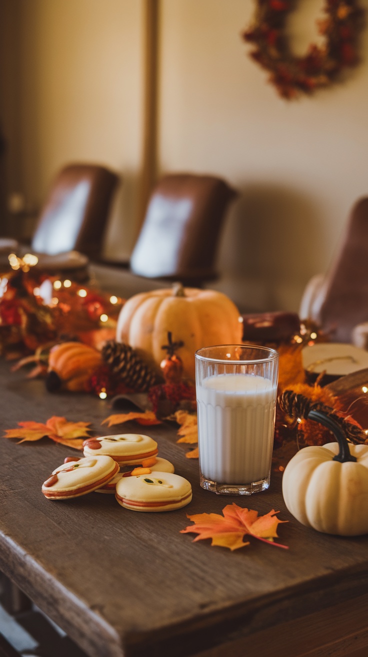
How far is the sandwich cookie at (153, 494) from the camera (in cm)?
68.1
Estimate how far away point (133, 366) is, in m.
1.105
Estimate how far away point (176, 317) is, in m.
1.141
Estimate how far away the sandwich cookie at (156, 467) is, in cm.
73.0
